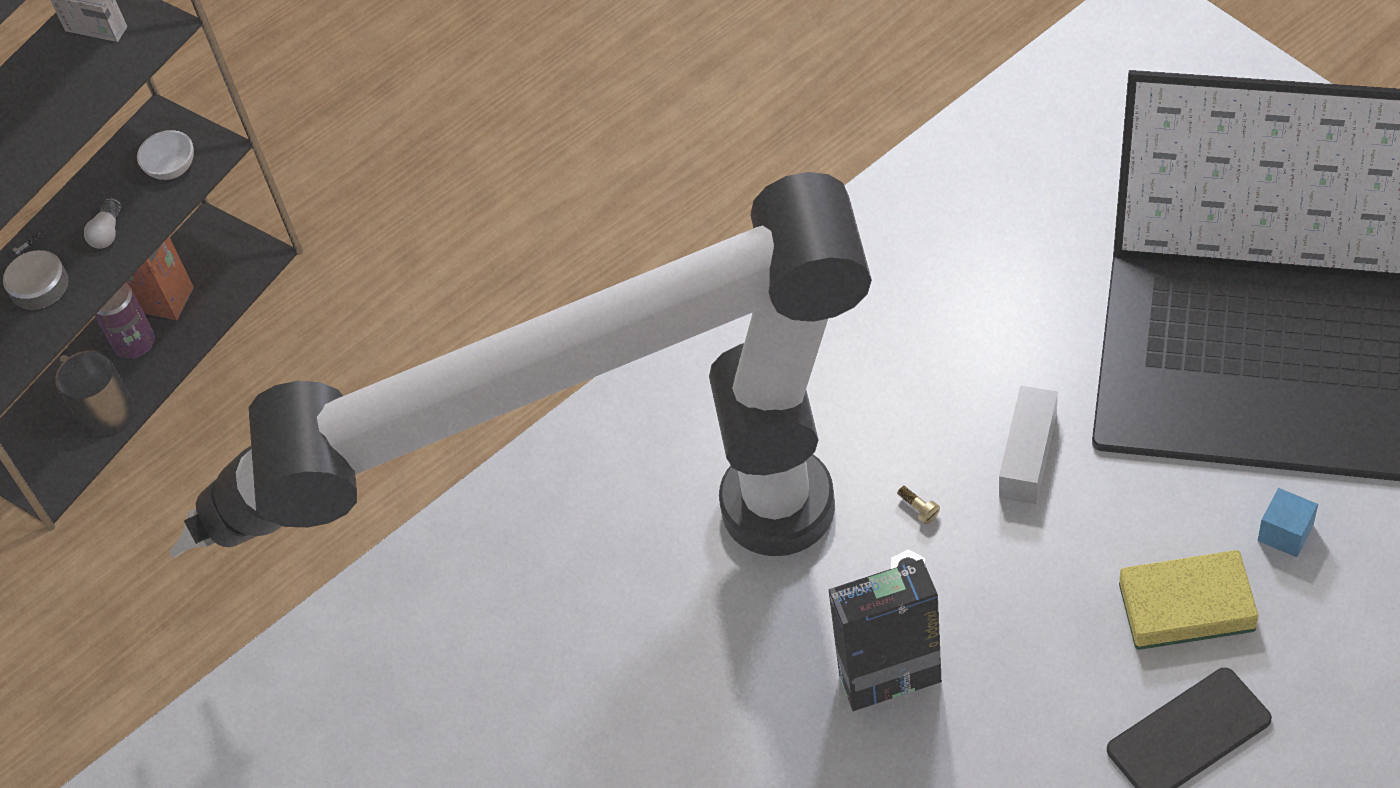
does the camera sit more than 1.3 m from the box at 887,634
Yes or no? Yes
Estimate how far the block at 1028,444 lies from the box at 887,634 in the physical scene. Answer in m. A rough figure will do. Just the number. 0.3
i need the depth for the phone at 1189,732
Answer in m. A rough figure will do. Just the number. 2.1
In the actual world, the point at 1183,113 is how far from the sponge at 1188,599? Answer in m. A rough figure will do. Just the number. 0.5
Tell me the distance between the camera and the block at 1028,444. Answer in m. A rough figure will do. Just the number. 2.2
